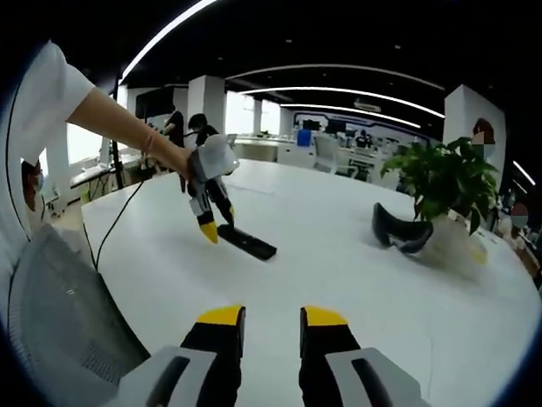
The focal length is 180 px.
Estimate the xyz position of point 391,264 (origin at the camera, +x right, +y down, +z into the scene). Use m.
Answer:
(0.262, 0.127, 0.318)

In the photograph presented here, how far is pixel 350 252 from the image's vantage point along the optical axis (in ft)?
1.18

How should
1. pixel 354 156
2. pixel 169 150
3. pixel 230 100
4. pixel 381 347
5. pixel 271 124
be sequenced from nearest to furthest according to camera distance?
pixel 381 347
pixel 169 150
pixel 354 156
pixel 230 100
pixel 271 124

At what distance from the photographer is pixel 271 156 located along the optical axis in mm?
3027

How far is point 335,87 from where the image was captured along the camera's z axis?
12.288 feet

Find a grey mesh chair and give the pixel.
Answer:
(61, 316)

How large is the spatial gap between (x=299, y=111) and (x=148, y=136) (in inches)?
222.44

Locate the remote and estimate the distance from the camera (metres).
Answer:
(249, 242), 0.358 metres

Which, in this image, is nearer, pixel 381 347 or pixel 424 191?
pixel 381 347

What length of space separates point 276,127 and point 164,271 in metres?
5.44

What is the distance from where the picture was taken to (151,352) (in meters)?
0.13

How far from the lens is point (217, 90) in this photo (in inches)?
131.78

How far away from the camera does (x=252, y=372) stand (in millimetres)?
137

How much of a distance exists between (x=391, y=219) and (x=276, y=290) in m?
0.35

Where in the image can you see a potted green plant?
(447, 182)

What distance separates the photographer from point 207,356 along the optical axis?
2.17 inches

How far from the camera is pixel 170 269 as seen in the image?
280mm

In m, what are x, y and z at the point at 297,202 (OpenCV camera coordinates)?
(0.090, -0.005, 0.612)

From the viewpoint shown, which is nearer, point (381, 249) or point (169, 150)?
point (169, 150)

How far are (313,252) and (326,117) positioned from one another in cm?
554.3

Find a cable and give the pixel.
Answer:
(117,218)
